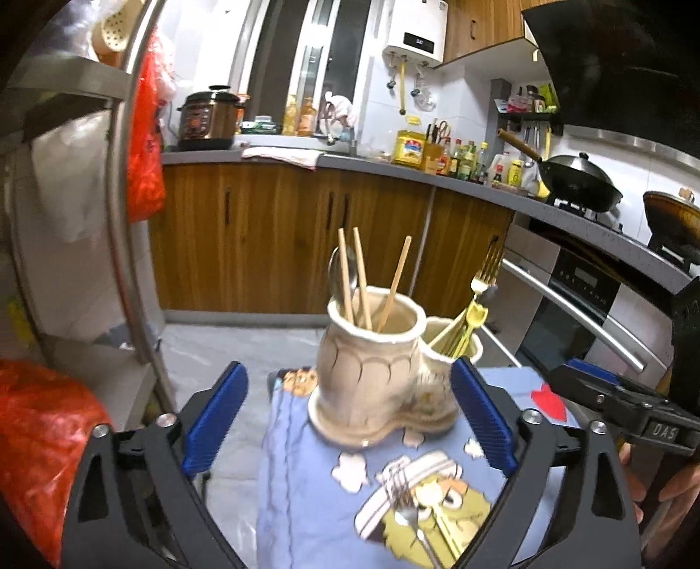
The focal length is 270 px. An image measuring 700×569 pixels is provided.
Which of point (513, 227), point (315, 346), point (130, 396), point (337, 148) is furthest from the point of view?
point (337, 148)

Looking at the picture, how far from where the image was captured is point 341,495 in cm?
20.2

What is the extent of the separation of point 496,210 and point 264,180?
812 millimetres

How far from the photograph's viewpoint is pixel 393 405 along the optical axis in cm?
22.6

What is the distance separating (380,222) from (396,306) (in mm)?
906

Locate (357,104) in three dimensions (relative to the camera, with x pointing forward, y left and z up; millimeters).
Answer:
(1411, -44, 1159)

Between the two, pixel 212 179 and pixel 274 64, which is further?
pixel 274 64

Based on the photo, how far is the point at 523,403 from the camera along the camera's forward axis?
0.327m

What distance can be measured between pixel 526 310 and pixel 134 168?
1172 mm

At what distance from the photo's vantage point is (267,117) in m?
1.306

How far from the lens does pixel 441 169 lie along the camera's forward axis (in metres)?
1.305

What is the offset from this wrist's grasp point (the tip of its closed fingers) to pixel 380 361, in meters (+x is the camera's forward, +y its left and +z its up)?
(0.072, -0.023, -0.021)

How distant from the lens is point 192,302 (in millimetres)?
1073

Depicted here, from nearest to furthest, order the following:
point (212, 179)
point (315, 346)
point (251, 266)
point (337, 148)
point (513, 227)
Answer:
point (513, 227) < point (212, 179) < point (251, 266) < point (315, 346) < point (337, 148)

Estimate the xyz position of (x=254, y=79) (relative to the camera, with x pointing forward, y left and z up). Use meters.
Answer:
(1.210, 0.590, 1.291)

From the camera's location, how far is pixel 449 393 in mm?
241

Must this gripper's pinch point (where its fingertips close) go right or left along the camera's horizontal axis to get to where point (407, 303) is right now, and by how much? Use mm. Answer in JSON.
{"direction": "right", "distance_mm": 53}

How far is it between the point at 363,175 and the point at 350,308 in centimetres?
89.9

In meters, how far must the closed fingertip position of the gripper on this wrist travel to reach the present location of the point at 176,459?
0.093

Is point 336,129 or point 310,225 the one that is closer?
point 310,225

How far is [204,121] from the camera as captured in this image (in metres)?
0.799

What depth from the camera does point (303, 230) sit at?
3.436 feet

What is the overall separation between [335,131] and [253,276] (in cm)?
83.3

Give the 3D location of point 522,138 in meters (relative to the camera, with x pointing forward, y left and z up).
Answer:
(1.060, -0.919, 0.810)

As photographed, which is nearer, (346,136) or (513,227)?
(513,227)

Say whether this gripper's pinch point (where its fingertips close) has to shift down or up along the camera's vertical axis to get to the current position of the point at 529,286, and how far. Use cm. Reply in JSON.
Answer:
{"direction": "up", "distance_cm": 4.1}

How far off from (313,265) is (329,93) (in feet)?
3.156
